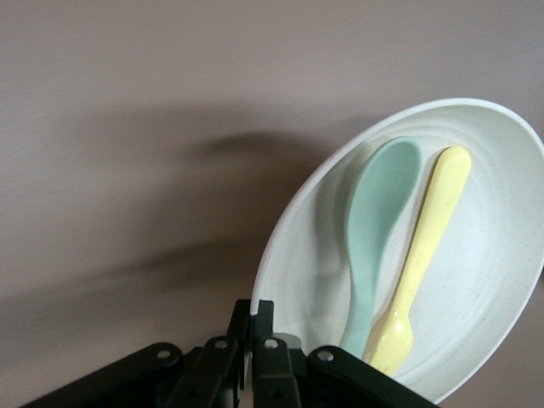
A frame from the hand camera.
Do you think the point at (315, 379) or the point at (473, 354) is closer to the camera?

The point at (315, 379).

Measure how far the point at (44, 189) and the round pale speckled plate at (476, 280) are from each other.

267 mm.

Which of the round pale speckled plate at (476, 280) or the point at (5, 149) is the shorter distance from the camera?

The point at (5, 149).

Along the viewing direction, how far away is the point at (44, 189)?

176 mm.

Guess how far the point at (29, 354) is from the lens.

189 mm.

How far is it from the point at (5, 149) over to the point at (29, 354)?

117 mm.

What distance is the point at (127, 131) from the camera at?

186 mm.

